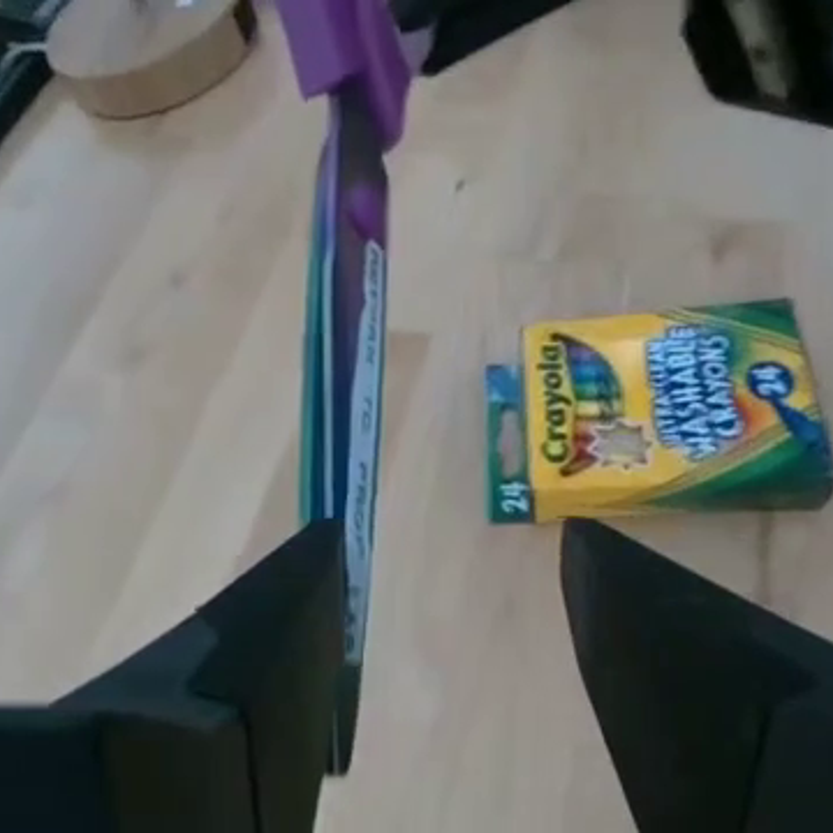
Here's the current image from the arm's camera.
If you counted objects on each side of the photo's vertical midline, which side's count, right or left, would leave out the crayon box near column 655, row 417?
left
A person stands in front of the camera, facing it. Which of their hands, right or left, is farther from the crayon box near column 655, row 417?
right
